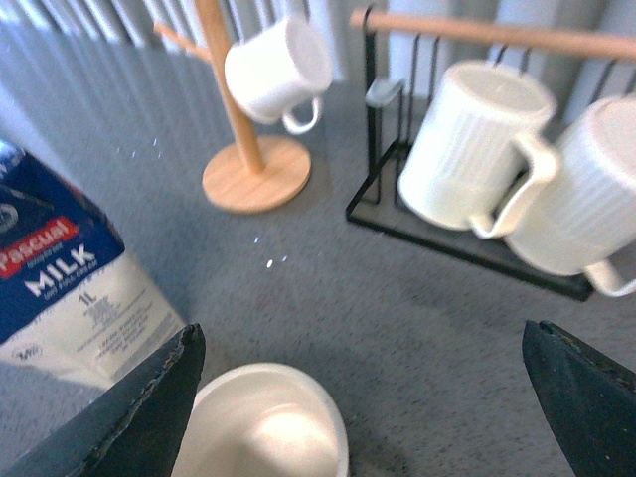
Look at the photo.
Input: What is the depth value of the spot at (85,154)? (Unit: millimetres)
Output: Maybe 566 millimetres.
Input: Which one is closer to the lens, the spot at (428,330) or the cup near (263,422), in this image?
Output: I'd say the cup near (263,422).
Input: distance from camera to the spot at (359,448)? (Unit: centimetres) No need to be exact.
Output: It's 27 centimetres away.
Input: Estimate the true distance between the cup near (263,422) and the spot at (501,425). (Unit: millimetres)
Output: That's roughly 165 millimetres.
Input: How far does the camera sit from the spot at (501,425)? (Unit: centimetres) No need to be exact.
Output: It's about 27 centimetres away.
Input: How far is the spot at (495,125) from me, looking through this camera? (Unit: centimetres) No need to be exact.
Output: Close to 24 centimetres.
